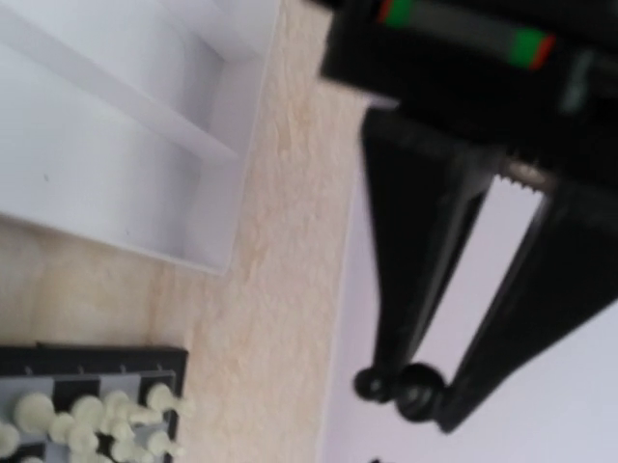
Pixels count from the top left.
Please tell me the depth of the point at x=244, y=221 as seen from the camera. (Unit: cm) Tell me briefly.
That's 40.0 cm.
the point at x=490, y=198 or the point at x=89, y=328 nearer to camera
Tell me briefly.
The point at x=89, y=328.
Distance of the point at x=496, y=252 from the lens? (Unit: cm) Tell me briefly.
Approximately 56.6 cm.
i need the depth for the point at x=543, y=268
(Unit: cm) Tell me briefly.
Approximately 8.1 cm.
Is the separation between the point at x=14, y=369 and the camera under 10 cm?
nope
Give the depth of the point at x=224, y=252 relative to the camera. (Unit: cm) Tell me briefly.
34.4 cm.
